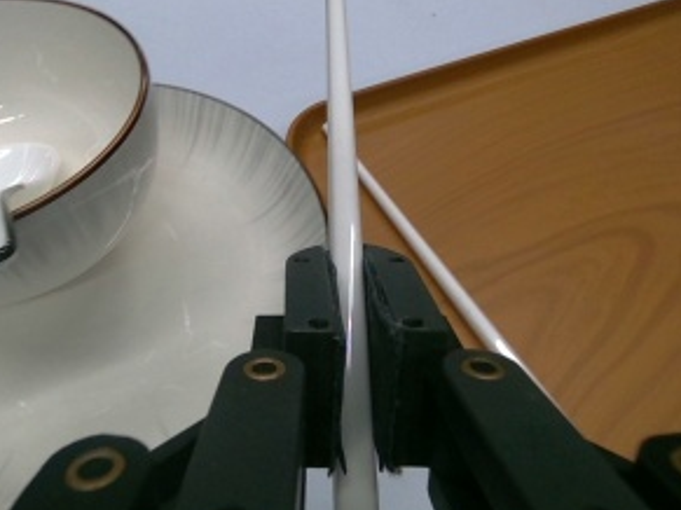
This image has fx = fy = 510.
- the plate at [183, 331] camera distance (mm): 172
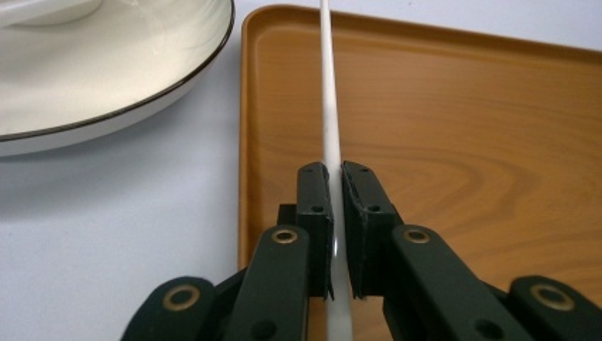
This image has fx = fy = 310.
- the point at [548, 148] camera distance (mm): 184
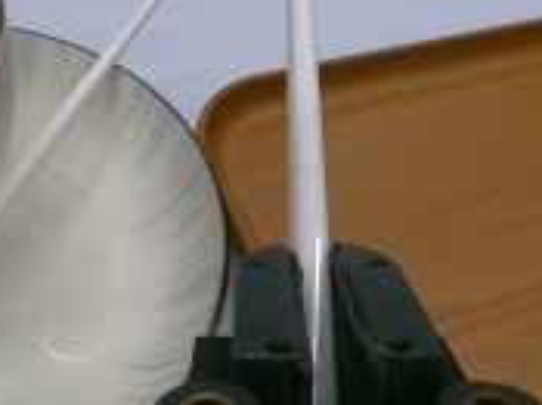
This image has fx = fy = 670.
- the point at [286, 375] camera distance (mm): 75
